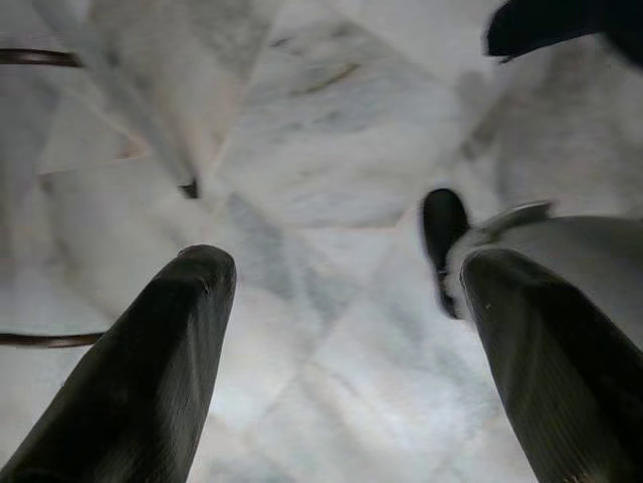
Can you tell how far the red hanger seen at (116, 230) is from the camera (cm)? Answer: I don't see a red hanger.
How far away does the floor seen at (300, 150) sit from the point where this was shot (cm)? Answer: 63 centimeters
